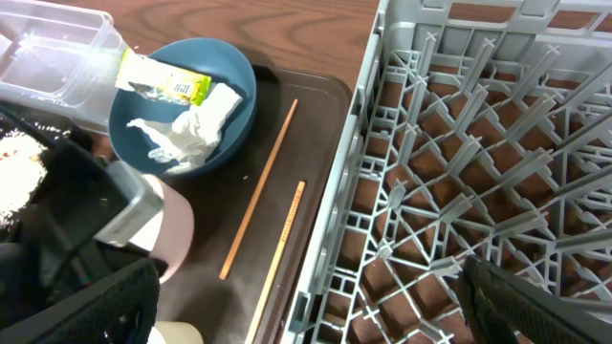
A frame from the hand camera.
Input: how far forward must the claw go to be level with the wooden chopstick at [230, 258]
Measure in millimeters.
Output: about 207 mm
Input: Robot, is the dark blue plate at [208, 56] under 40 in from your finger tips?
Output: yes
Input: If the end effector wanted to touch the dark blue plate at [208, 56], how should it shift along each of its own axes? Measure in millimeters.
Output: left by 133 mm; up by 37 mm; forward by 381 mm
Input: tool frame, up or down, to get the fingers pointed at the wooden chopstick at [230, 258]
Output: down
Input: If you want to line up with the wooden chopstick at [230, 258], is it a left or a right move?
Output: left
